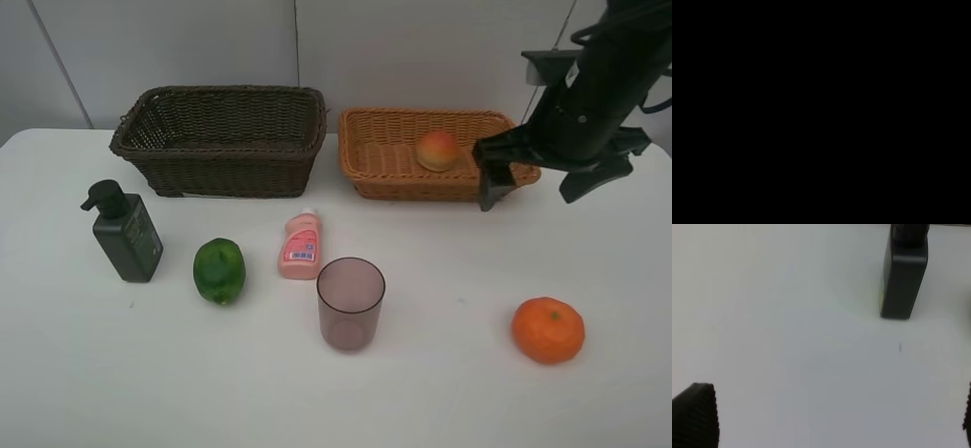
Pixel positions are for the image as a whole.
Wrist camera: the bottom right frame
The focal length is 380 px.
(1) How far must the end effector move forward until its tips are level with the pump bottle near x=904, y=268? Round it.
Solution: 9in
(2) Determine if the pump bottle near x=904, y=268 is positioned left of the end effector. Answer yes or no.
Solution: No
